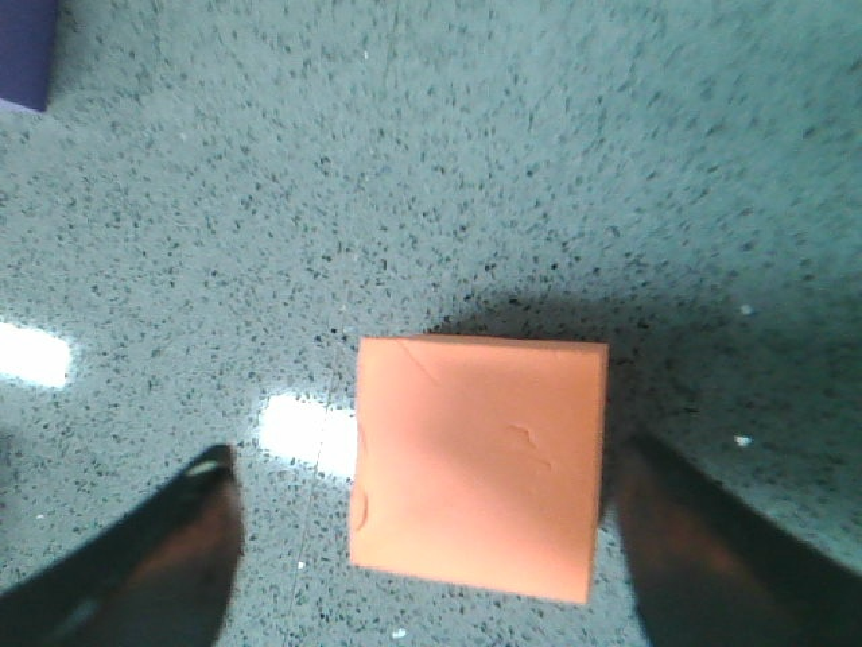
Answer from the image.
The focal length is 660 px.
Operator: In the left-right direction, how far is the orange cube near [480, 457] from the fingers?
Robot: Right by 1.0 centimeters.
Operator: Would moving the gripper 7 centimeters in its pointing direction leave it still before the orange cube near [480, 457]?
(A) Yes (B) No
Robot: B
